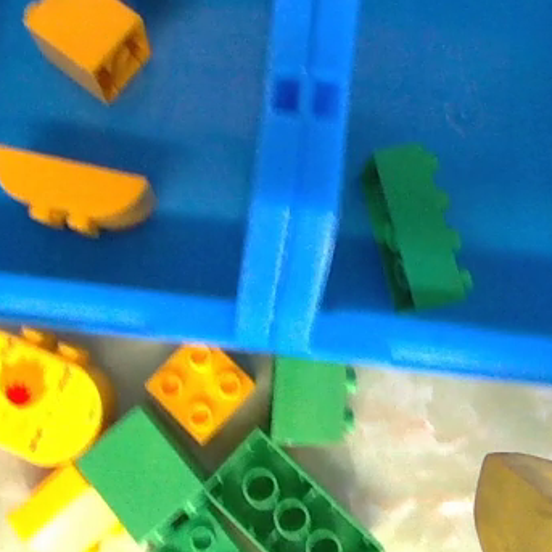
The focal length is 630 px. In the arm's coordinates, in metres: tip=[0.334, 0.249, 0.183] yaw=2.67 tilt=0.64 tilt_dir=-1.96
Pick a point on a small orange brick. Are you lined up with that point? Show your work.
Small orange brick: at (198, 390)
Spot straight below the gripper: (251, 417)
Offset right in the image ≈ -0.019 m
Offset up in the image ≈ 0.011 m
Image right, in the arm's axes = (cos(yaw), sin(yaw)) = (cos(2.67), sin(2.67)) = (-0.891, 0.454)
Image up, in the arm's axes = (-sin(yaw), cos(yaw)) = (-0.454, -0.891)
Move = offset right · image right + offset up · image up = -0.019 · (-0.891, 0.454) + 0.011 · (-0.454, -0.891) = (0.012, -0.018) m
Goal = tip + move = (0.334, 0.249) + (0.012, -0.018) = (0.346, 0.231) m
Length of the move = √(0.012² + (-0.018)²) = 0.022 m
Lined up (within 0.02 m)? 0.022 ≥ 0.02, so no
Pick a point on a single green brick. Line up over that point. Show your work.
Single green brick: at (416, 226)
Spot straight below the gripper: (251, 417)
Offset right in the image ≈ 0.066 m
Offset up in the image ≈ 0.071 m
Image right, in the arm's axes = (cos(yaw), sin(yaw)) = (cos(2.67), sin(2.67)) = (-0.891, 0.454)
Image up, in the arm's axes = (-sin(yaw), cos(yaw)) = (-0.454, -0.891)
Move = offset right · image right + offset up · image up = 0.066 · (-0.891, 0.454) + 0.071 · (-0.454, -0.891) = (-0.091, -0.033) m
Goal = tip + move = (0.334, 0.249) + (-0.091, -0.033) = (0.243, 0.216) m
Length of the move = √((-0.091)² + (-0.033)²) = 0.097 m
Already lined up (within 0.02 m)? 0.097 ≥ 0.02, so no
